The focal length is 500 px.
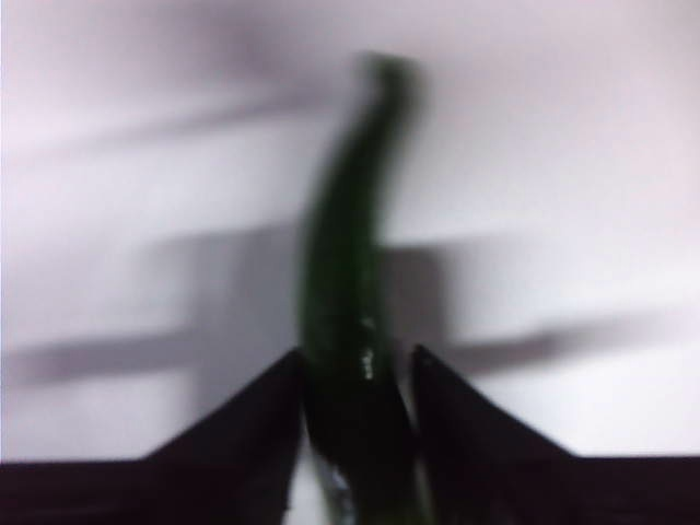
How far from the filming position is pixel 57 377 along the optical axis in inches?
5.49

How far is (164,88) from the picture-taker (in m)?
0.134

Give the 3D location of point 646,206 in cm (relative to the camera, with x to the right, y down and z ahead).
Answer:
(8.2, -1.6, 14.1)

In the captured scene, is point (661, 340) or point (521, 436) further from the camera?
point (661, 340)

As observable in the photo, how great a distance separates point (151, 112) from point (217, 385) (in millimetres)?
77

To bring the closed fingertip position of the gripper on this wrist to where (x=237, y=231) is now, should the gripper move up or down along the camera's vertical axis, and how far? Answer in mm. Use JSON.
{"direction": "up", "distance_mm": 36}

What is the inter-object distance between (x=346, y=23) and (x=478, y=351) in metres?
0.099

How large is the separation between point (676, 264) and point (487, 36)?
0.084 m

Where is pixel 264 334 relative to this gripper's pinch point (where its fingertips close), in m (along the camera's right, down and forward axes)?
(-0.027, -0.007, 0.008)

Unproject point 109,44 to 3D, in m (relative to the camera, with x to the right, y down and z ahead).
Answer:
(-0.066, -0.058, 0.132)

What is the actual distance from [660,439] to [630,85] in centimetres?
10.3

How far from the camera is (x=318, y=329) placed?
0.119m

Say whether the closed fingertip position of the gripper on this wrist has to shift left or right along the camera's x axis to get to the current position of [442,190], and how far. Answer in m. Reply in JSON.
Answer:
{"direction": "right", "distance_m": 0.024}

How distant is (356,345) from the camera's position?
11.6cm

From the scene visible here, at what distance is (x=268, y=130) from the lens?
137 mm

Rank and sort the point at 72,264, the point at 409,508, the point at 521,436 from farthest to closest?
the point at 72,264, the point at 409,508, the point at 521,436

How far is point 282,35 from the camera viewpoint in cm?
13.5

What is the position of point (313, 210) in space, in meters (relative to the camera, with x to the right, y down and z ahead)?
(-0.012, -0.014, 0.136)

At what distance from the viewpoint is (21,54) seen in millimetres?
130

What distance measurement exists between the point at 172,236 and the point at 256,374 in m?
0.045

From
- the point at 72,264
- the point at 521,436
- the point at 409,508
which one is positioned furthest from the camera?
the point at 72,264

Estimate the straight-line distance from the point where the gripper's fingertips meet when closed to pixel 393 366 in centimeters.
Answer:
1.1

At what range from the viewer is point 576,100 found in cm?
13.9

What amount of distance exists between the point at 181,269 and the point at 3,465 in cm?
8.5

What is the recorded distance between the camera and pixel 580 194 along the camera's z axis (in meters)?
0.141

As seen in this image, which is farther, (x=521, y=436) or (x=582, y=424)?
(x=582, y=424)

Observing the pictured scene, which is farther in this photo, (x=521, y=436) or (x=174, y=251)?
(x=174, y=251)
